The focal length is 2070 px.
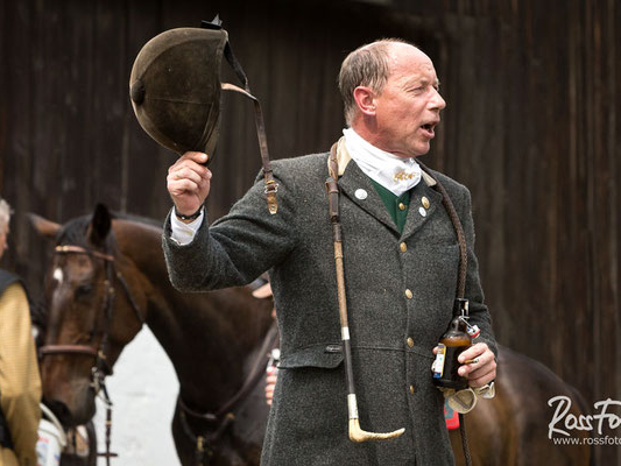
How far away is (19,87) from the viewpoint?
12.5 meters

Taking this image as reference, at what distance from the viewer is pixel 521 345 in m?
16.1

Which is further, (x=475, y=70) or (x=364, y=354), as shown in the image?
(x=475, y=70)

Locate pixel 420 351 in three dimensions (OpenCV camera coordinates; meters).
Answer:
(0.26, 0.28, 4.95)

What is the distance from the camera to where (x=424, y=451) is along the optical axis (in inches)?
190

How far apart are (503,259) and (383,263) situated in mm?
11181

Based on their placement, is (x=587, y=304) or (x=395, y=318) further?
(x=587, y=304)

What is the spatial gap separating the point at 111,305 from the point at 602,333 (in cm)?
841

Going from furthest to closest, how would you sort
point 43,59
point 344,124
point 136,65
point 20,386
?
point 344,124 → point 43,59 → point 20,386 → point 136,65

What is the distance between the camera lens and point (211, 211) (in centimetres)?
1380

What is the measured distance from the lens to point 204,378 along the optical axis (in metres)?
8.75

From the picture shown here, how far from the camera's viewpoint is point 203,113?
172 inches

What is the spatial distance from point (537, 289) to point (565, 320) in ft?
1.31

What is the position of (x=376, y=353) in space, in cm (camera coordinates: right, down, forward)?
(16, 28, 484)

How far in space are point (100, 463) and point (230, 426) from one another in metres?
5.40

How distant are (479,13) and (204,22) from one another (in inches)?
457

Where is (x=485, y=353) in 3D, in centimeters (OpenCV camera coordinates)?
(42, 29, 498)

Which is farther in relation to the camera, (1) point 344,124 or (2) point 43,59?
(1) point 344,124

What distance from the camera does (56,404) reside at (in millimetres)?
8824

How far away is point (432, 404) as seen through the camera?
16.3 ft

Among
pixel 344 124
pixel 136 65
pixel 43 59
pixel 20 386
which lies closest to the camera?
pixel 136 65

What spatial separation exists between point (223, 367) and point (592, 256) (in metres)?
8.50

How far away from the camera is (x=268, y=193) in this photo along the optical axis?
4817 mm
